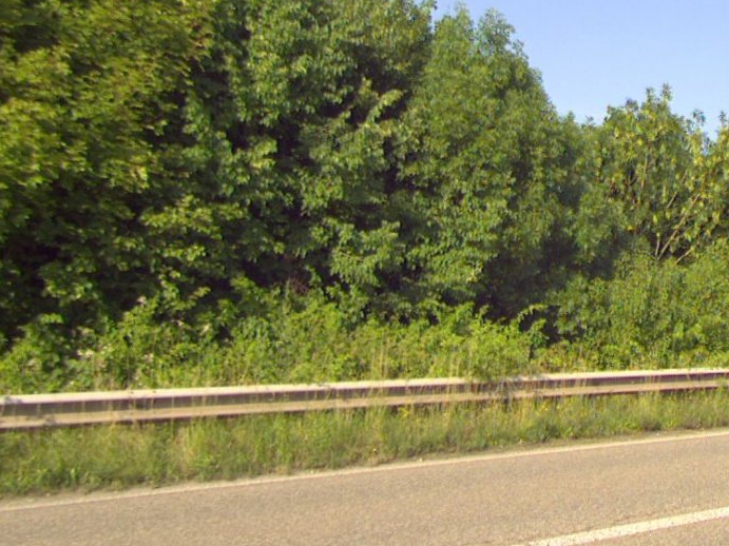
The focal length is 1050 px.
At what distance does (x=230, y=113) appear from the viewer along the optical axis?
13.8 meters

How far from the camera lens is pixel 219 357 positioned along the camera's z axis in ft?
40.1

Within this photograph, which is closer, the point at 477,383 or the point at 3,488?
the point at 3,488

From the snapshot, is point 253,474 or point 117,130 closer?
point 253,474

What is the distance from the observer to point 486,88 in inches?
615

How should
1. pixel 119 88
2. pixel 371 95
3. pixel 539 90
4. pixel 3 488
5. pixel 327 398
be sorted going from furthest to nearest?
pixel 539 90, pixel 371 95, pixel 119 88, pixel 327 398, pixel 3 488

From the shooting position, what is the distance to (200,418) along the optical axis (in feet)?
33.2

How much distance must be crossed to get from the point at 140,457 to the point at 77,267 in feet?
9.81

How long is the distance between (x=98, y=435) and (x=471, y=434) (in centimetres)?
396

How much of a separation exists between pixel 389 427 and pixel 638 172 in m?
10.6

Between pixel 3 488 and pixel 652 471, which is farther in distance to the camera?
pixel 652 471

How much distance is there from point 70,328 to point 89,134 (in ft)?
6.98

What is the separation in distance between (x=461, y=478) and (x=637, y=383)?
5.08 meters

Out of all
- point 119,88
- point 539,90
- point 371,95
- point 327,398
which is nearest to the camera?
point 327,398

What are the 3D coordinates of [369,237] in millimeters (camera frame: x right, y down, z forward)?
(100, -453, 13931)

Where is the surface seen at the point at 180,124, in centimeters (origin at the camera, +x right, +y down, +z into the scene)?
(-218, -172, 1317)

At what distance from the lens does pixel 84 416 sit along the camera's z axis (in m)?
9.78

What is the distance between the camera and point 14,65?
11.5 metres

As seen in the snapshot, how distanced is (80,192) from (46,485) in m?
5.09

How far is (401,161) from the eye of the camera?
15.3 metres

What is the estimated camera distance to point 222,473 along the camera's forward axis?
9.52 meters

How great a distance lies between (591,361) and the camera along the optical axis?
47.8 feet

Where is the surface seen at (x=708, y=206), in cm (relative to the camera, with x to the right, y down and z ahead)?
(660, -126, 1950)
